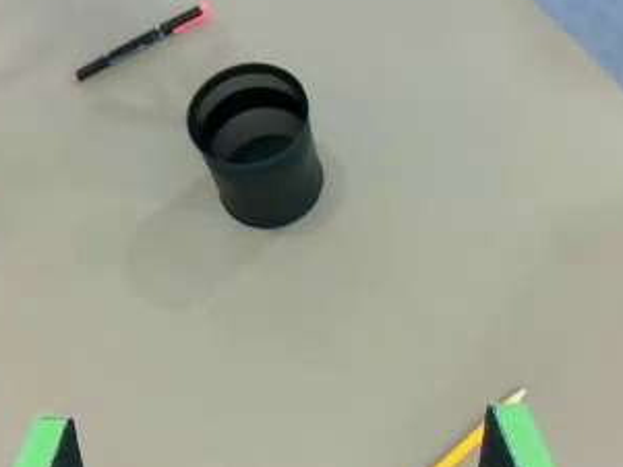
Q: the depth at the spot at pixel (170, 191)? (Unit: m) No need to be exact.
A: Roughly 0.59 m from the viewpoint.
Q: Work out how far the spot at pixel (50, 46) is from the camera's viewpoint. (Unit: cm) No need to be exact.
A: 66 cm.
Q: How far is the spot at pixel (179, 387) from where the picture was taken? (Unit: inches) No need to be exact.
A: Its depth is about 21 in.
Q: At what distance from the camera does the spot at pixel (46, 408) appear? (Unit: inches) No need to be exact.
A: Close to 21 in.
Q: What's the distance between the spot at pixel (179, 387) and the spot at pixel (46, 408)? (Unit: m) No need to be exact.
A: My estimate is 0.10 m.
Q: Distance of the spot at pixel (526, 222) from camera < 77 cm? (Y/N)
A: Y.
